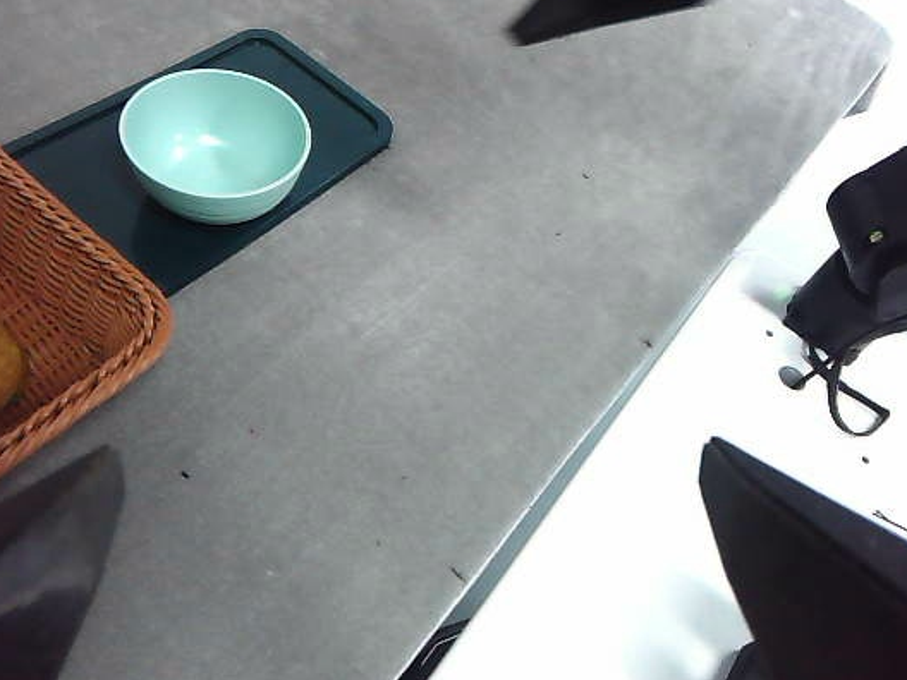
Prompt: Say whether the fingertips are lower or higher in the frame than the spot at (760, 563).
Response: Higher.

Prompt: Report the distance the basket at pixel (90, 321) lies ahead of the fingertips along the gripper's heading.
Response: 0.302 meters.

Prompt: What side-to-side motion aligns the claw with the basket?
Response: 0.186 meters to the left.

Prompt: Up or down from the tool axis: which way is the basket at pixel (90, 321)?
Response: Down.

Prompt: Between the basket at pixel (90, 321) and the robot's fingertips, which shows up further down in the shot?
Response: The robot's fingertips.

